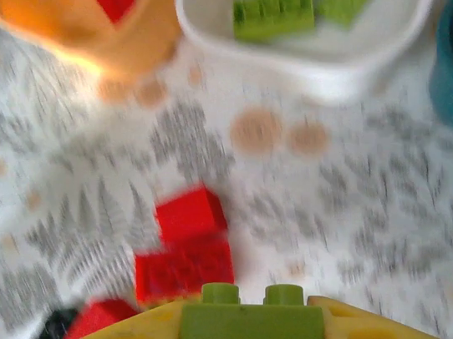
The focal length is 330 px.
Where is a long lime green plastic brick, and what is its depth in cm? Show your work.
Location: (340, 7)
Edges: (318, 9), (363, 9)
Size in the image = 363 - 318 = 45 px
Real size ≈ 3.5 cm
Distance = focal length × real size / size in the image = 330 × 3.5 / 45 = 25.7 cm
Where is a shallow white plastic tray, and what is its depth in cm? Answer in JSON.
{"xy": [305, 68], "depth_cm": 19.1}
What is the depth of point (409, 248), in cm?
21.3
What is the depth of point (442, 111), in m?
0.212
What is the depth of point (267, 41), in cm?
27.1
